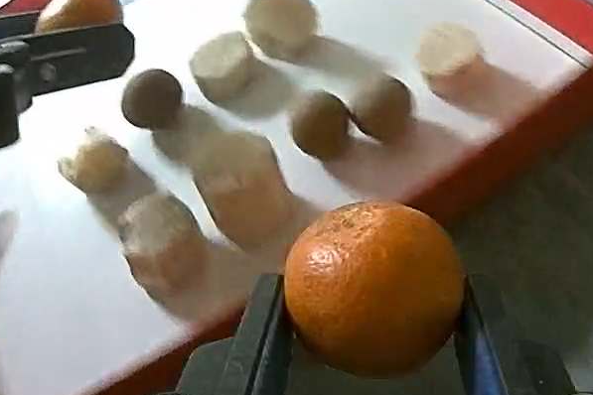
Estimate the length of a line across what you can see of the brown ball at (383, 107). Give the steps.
True size ≈ 2.1 cm
Edge pixels: (366, 134), (400, 82)
Size in the image = √((400 - 366)² + (134 - 82)²) = 62 px
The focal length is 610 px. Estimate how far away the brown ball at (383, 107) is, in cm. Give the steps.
Distance from the camera = focal length · true size / size in the image = 610 · 2.1 / 62 = 20.7 cm
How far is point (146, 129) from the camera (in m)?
0.242
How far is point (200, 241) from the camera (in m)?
0.189
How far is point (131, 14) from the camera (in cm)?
30.7
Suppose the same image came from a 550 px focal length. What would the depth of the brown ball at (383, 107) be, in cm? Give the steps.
Distance from the camera = focal length · true size / size in the image = 550 · 2.1 / 62 = 18.6 cm
